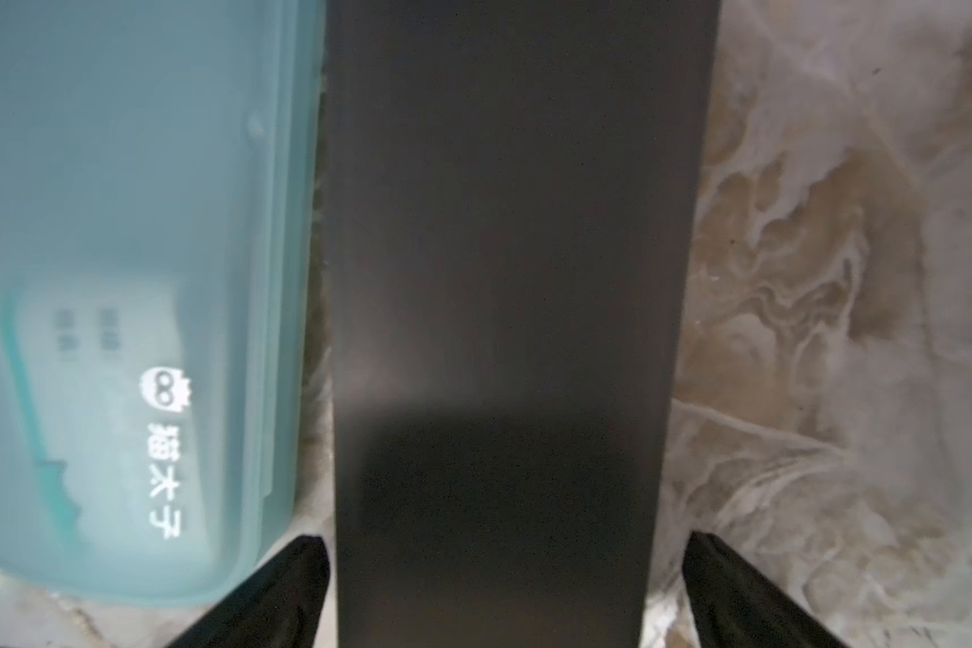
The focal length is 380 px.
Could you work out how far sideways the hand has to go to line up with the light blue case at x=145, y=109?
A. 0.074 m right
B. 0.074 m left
B
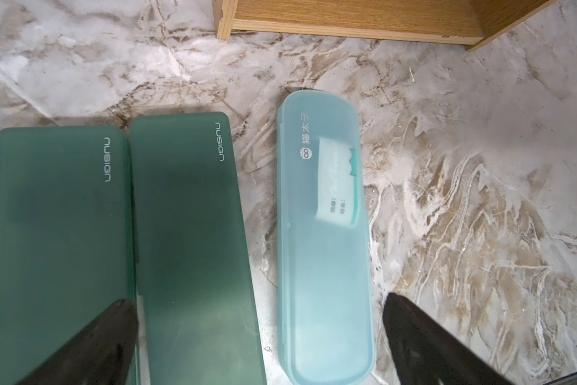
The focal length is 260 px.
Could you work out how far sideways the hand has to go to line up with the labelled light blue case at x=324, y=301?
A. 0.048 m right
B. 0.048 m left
A
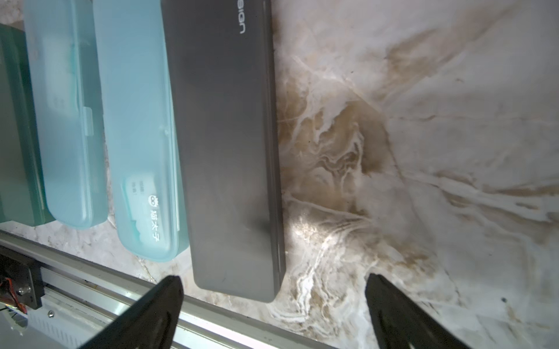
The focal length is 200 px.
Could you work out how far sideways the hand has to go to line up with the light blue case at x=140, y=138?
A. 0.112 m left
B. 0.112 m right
A
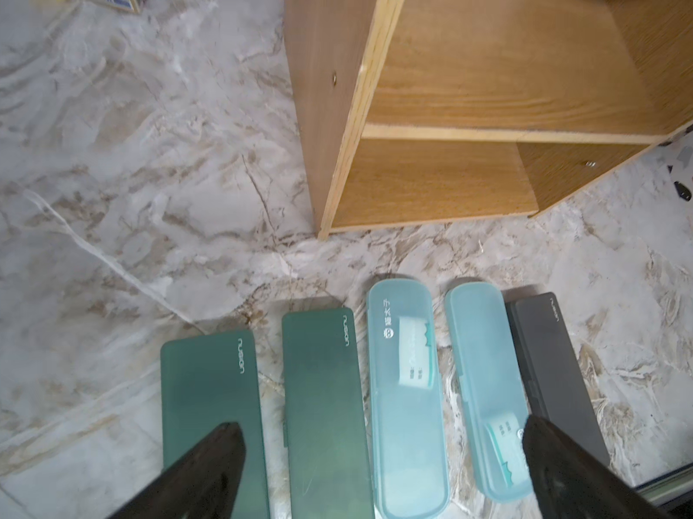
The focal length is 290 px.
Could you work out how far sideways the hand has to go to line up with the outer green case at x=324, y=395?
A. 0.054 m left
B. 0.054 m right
A
